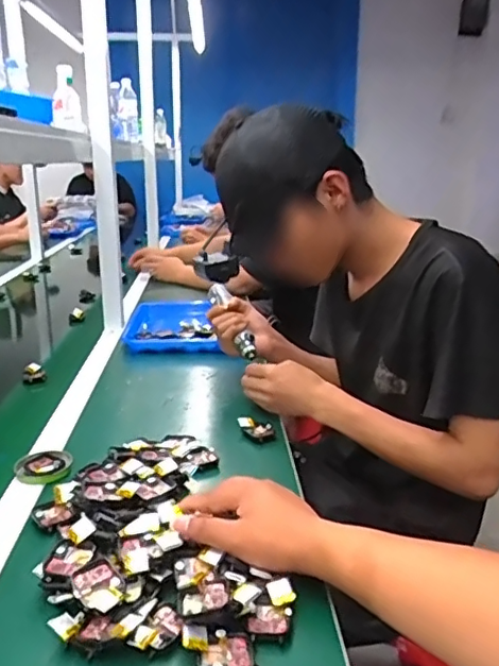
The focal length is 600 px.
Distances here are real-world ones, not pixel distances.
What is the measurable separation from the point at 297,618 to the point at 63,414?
1.917 ft

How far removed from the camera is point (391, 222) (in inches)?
35.27

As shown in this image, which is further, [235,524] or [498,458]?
[498,458]

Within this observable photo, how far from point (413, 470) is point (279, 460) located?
191mm

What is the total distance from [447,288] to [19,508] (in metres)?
0.567

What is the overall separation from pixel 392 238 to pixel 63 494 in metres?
0.582

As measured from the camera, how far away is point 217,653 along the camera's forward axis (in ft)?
1.500

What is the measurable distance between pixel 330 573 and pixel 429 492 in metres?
0.406

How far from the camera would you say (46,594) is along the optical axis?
0.512 m

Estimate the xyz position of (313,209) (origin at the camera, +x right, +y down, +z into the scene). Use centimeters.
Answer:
(8.8, -16.9, 82.5)

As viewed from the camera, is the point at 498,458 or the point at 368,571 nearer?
the point at 368,571

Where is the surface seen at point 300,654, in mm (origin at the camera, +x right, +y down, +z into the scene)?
(40, 251, 470)

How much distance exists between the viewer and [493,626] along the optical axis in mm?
414

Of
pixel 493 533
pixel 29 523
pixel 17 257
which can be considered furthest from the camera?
pixel 17 257

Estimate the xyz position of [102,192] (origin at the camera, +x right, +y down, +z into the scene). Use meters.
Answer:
(-0.308, -0.293, 1.250)

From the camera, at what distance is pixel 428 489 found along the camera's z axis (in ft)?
2.833

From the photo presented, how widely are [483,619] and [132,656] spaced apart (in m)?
0.260

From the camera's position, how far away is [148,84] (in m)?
2.245

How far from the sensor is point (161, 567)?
0.529m

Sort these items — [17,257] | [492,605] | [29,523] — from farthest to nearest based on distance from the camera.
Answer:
1. [17,257]
2. [29,523]
3. [492,605]

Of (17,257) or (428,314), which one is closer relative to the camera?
(428,314)

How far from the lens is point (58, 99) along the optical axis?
1.749m

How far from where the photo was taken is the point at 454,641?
42.5cm
